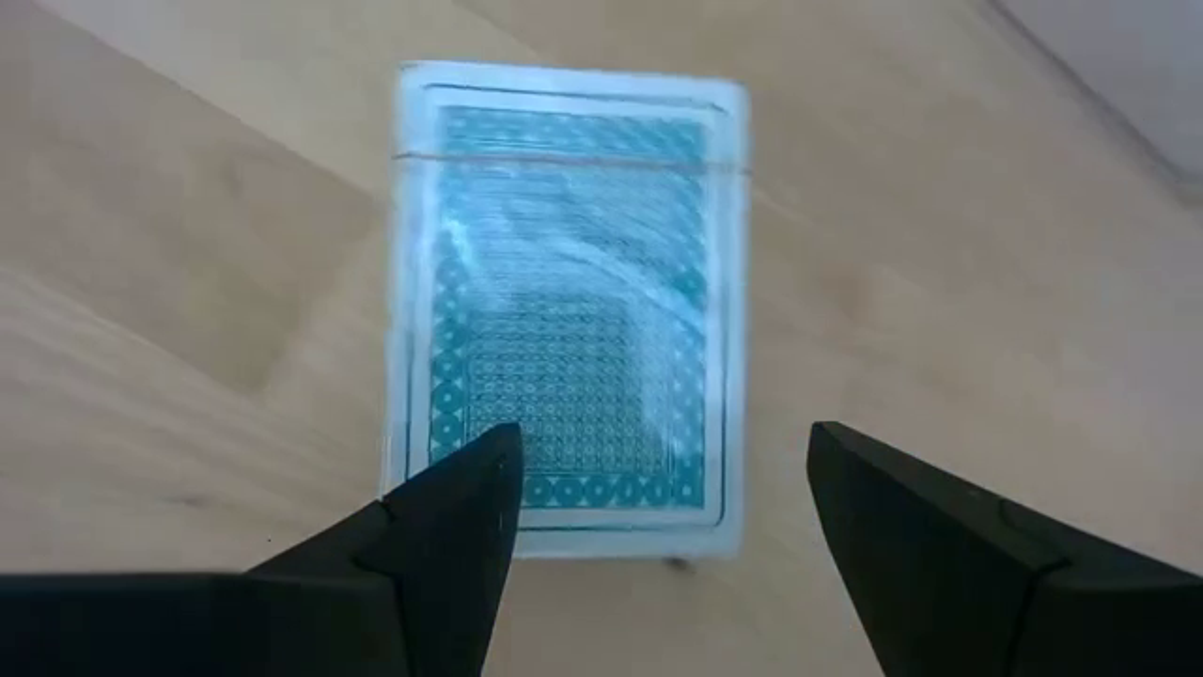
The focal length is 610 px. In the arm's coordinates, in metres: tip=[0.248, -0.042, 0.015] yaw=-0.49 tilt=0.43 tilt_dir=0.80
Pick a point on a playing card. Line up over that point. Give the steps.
Playing card: pixel (570, 254)
Going straight down, the gripper lands at: (653, 437)
Offset right in the picture: about -0.017 m
Offset up in the picture: about 0.035 m
Picture right, in the arm's axes = (cos(yaw), sin(yaw)) = (cos(-0.49), sin(-0.49)) = (0.882, -0.471)
Picture up, in the arm's axes = (-sin(yaw), cos(yaw)) = (0.471, 0.882)
Move = offset right * picture right + offset up * picture up = -0.017 * (0.882, -0.471) + 0.035 * (0.471, 0.882) = (0.001, 0.039) m
Target = tip + move = (0.248, -0.042) + (0.001, 0.039) = (0.249, -0.003) m
Distance to move = sqrt(0.001^2 + 0.039^2) = 0.039 m
Already lined up (within 0.02 m)? 0.039 >= 0.02, so no
